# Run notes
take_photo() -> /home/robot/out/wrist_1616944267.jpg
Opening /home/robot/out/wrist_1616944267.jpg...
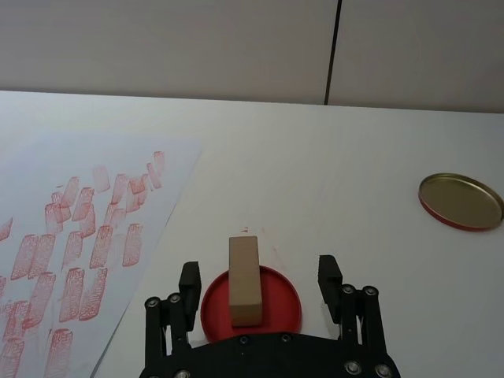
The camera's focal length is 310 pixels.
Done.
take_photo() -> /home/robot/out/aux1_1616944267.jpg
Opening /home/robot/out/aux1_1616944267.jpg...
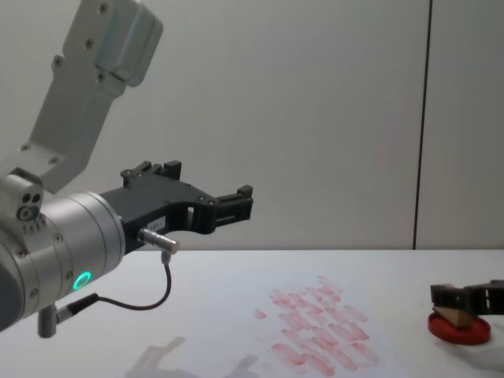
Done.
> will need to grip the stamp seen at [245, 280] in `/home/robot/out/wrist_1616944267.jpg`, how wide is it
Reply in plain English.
Just about 0.7 in.
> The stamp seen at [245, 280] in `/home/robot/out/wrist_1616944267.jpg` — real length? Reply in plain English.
Somewhere around 2.1 in.
